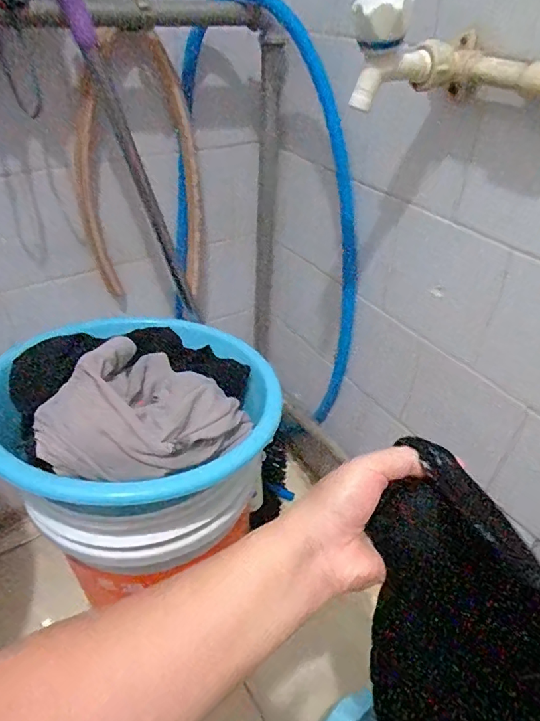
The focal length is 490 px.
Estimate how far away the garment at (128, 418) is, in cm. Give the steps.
Edges: (32, 426), (252, 426)
Real size ≈ 22.3 cm
Apparent size = 252 - 32 = 220 px
Depth = focal length * real size / apparent size = 490 * 22.3 / 220 = 49.7 cm
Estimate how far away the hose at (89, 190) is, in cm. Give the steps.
Edges: (99, 27), (123, 300)
Real size ≈ 39.0 cm
Apparent size = sqrt((123 - 99)^2 + (300 - 27)^2) = 274 px
Depth = focal length * real size / apparent size = 490 * 39.0 / 274 = 69.7 cm
